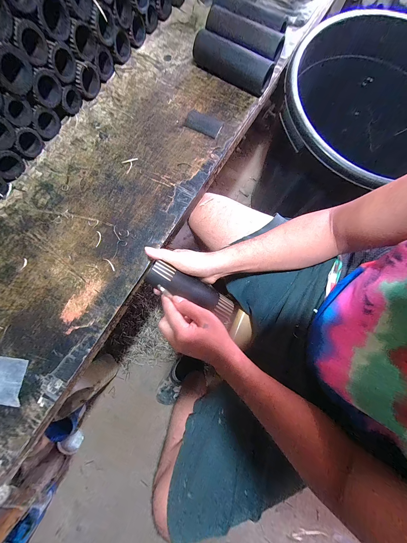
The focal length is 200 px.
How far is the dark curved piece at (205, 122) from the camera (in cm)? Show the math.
Edge pixels: (186, 116), (220, 131)
Physical size ≈ 8.2 cm
Size in pixels = √((220 − 186)² + (131 − 116)²) = 37 px
Distance from the camera = focal length × physical size ÷ size in pixels = 200 × 8.2 ÷ 37 = 44.3 cm
